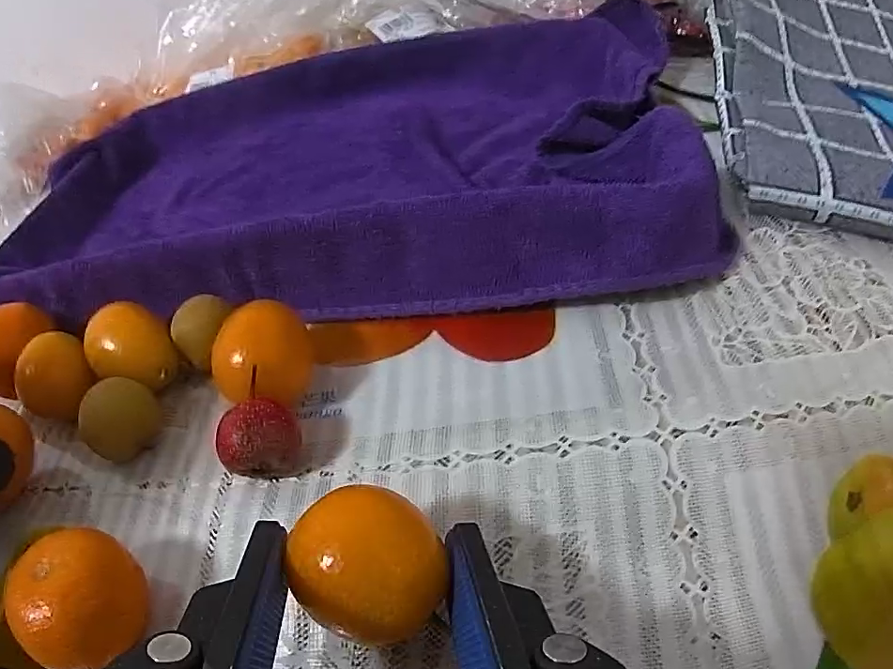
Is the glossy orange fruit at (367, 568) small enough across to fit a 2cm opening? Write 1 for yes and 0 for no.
0
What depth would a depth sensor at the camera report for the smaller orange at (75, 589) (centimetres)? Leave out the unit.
12.0
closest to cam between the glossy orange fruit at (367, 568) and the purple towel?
glossy orange fruit
